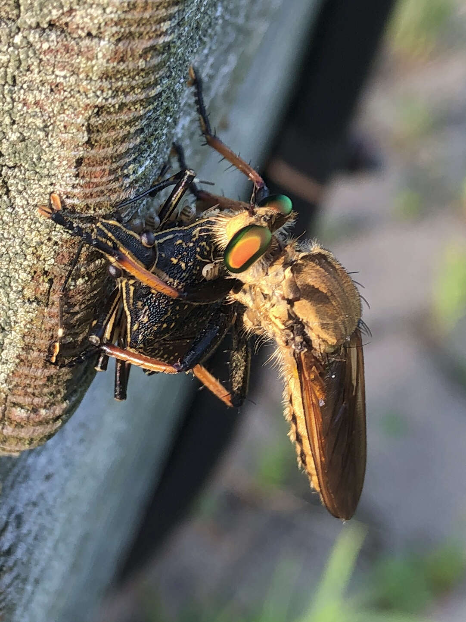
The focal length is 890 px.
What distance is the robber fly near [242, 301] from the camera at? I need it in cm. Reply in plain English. The estimated depth of the robber fly near [242, 301] from the camera is 6.7 centimetres.
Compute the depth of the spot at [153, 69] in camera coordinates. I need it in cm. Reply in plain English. The distance from the camera to the spot at [153, 69] is 4.3 centimetres.
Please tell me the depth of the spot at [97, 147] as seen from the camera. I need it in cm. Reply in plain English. The spot at [97, 147] lies at roughly 4.3 centimetres from the camera.
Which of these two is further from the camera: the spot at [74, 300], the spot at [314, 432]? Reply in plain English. Measured from the camera, the farther of the spot at [74, 300] and the spot at [314, 432] is the spot at [314, 432].
